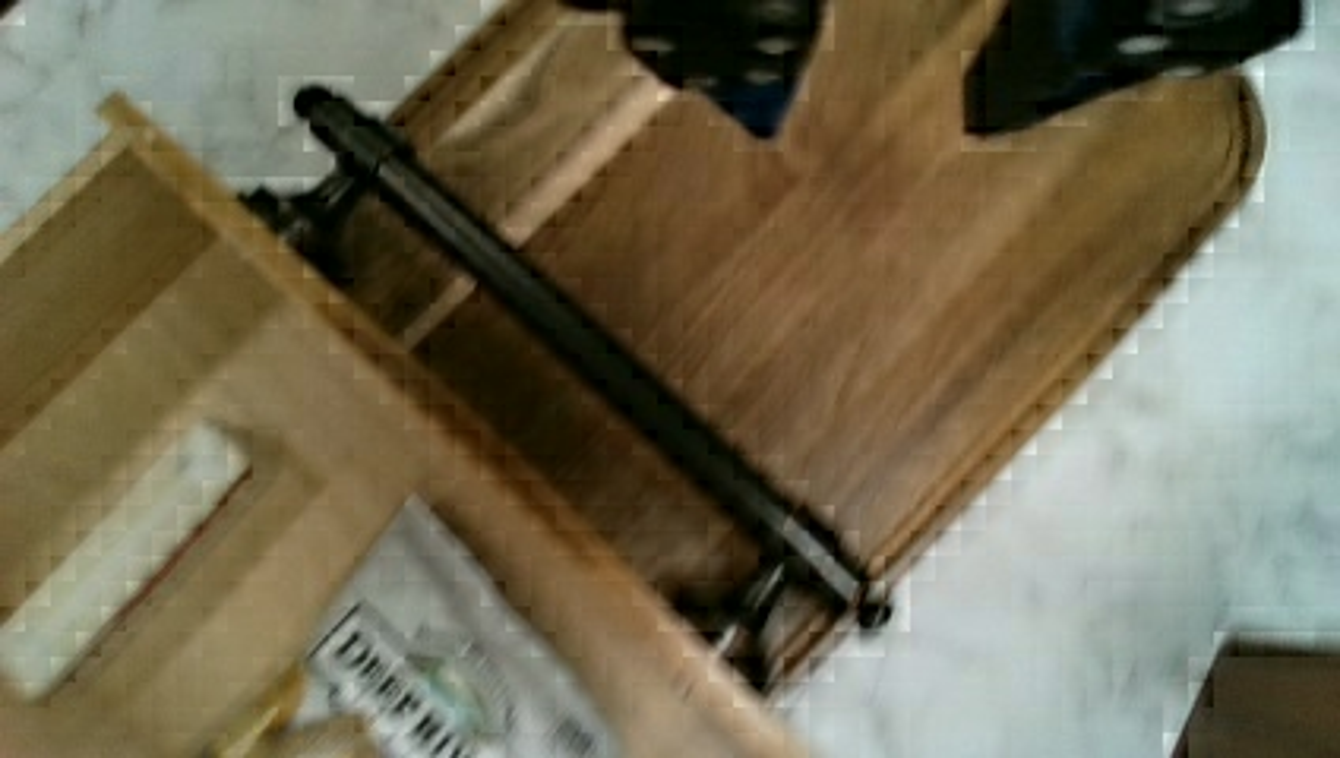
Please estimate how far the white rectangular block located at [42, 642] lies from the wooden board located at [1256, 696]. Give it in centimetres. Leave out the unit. 46.2
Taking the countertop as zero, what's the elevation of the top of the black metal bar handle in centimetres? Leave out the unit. 8.9
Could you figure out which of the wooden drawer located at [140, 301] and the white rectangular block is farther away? wooden drawer
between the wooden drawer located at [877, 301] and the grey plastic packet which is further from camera wooden drawer
